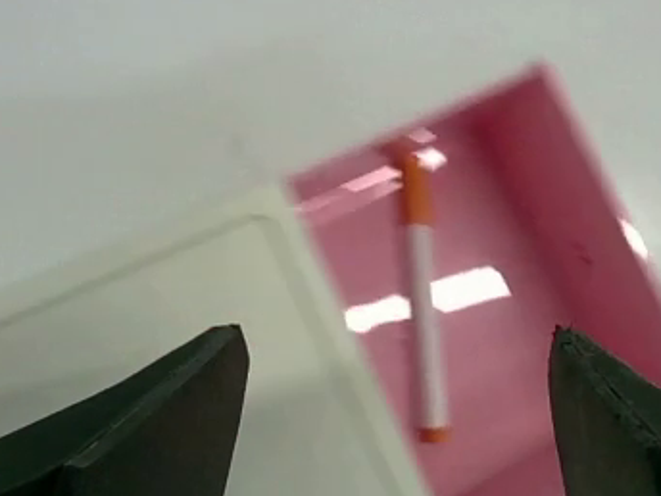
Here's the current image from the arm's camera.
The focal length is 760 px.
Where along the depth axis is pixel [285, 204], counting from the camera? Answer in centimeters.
The camera is 24.8 cm from pixel [285, 204].

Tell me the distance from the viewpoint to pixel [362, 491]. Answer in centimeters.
Depth: 24.0 cm.

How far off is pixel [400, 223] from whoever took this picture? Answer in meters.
It's about 0.308 m away.

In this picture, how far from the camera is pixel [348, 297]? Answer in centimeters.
About 30.8 cm from the camera.

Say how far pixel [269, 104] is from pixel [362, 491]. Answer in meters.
They're about 0.236 m apart.

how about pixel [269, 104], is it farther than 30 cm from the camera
yes

